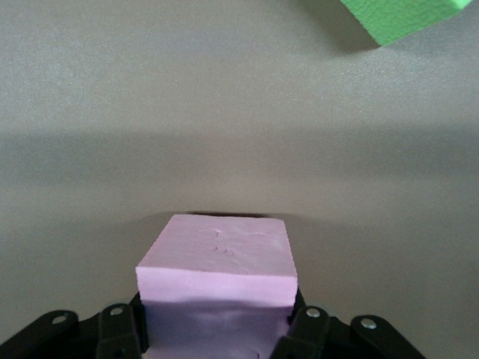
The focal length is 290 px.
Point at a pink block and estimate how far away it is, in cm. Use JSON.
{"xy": [217, 276], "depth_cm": 11.5}
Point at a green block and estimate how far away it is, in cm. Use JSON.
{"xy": [390, 20], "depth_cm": 13.1}
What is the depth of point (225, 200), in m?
0.18
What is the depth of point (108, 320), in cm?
10.6
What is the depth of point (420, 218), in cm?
18.0
